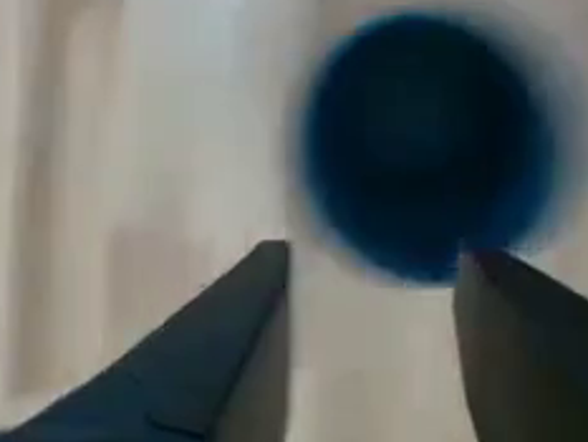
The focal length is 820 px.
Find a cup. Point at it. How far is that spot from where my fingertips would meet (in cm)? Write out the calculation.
Where the fingertips would meet: pixel (367, 288), depth ≈ 11.0 cm
Cup: pixel (432, 145), depth ≈ 33.1 cm
Ahead = object depth − fingertip depth = 33.1 − 11.0 = 22.1 cm
Right of the fingertips ≈ 4.7 cm
Down from the fingertips ≈ -1.9 cm
Straight-line distance = √(ahead² + right² + down²) = √(22.1² + 4.7² + (-1.9)²) = 22.7 cm
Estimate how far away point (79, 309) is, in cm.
35.7
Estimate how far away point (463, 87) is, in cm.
32.6
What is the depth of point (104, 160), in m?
0.345
